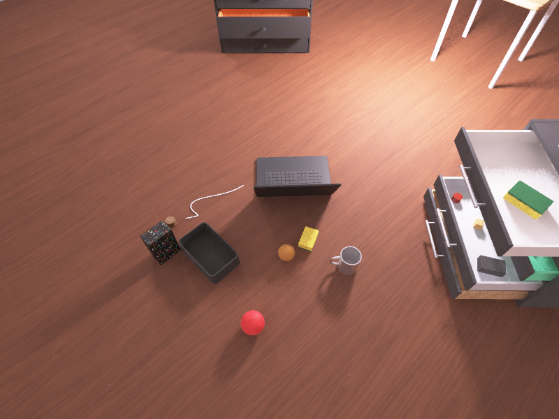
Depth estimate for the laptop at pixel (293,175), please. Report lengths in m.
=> 1.66
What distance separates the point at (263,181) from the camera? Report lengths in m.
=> 1.64
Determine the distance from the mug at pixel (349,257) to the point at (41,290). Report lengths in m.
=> 1.19
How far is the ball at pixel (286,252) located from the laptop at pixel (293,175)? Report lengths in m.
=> 0.43
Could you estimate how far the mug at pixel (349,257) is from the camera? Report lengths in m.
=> 1.42
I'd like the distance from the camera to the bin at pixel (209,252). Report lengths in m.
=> 1.44
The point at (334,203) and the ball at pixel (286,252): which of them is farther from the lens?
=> point at (334,203)
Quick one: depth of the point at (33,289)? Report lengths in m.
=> 1.36
